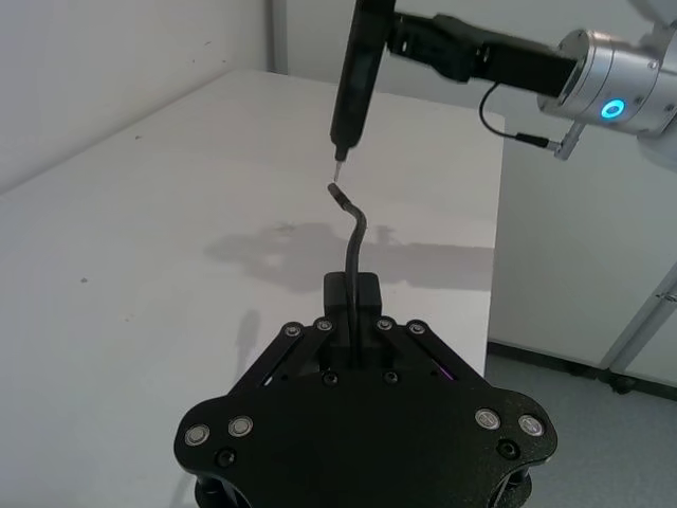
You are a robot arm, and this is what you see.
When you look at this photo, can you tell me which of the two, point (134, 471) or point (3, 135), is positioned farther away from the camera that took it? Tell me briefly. Looks like point (3, 135).
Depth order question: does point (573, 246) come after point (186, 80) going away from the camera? Yes.
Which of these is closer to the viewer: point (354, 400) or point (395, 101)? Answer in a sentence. Point (354, 400) is closer to the camera.
